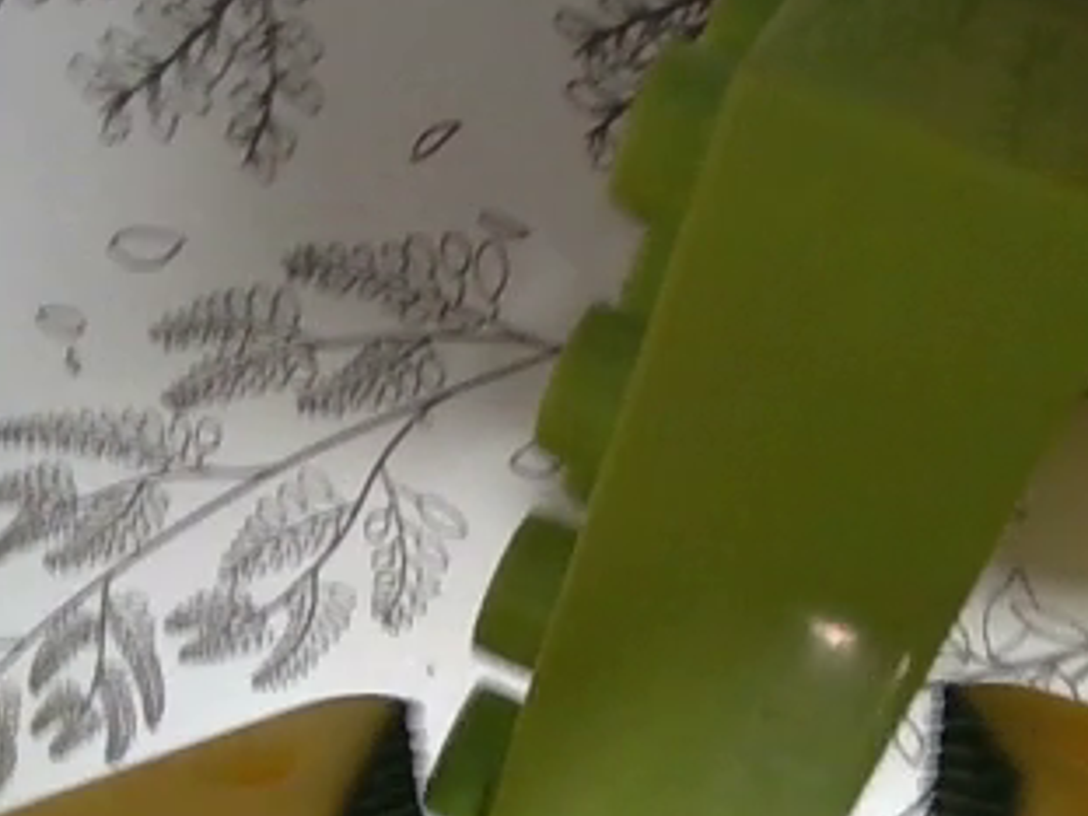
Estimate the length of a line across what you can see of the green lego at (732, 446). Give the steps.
Actual span ~ 2.3 cm
Edges: (561, 367), (984, 562)
Apparent span = sqrt((984 - 561)**2 + (562 - 367)**2) = 466 px
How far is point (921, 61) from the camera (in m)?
0.064
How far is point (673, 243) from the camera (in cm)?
6.6
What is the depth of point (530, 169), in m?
0.099
